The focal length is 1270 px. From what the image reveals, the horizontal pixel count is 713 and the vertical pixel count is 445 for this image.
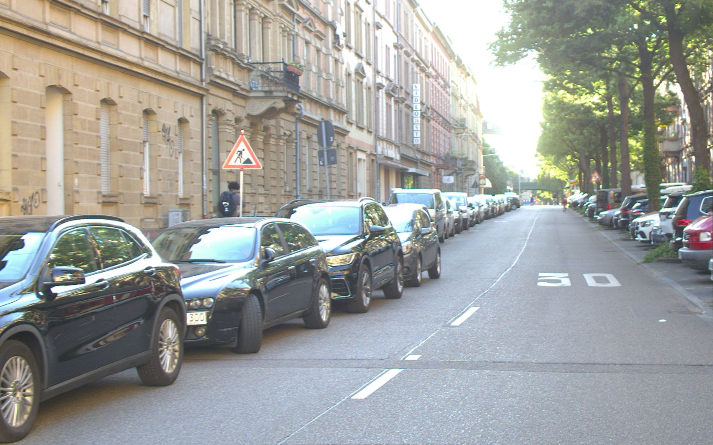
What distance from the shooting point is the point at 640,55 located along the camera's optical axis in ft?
159

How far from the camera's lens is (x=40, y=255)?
1133cm

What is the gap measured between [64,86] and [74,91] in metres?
0.59

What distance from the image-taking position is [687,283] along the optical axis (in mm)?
23408

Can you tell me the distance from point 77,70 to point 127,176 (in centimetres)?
365

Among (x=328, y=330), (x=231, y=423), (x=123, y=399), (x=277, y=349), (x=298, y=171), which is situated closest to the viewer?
(x=231, y=423)

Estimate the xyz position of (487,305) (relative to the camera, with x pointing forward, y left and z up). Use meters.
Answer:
(19.55, -2.05, -1.33)

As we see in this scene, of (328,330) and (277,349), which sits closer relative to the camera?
(277,349)

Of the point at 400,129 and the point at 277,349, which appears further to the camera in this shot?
the point at 400,129

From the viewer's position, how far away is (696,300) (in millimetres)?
20103

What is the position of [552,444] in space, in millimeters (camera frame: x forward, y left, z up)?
(8294, -1289, -1470)

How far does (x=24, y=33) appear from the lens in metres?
22.6

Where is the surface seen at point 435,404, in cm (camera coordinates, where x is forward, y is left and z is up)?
(1000, -64, -146)

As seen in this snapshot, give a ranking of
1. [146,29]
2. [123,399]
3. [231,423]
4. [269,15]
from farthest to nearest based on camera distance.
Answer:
[269,15], [146,29], [123,399], [231,423]

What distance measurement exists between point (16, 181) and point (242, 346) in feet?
35.7

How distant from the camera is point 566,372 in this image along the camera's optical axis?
11.9 metres

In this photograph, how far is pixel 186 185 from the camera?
32444mm

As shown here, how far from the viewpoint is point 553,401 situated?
10.2 m

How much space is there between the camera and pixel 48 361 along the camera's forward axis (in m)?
8.79

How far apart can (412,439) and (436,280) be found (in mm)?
17343

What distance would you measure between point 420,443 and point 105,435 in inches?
87.1

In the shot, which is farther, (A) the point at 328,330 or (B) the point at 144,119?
(B) the point at 144,119

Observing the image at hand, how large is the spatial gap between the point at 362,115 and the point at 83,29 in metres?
36.2
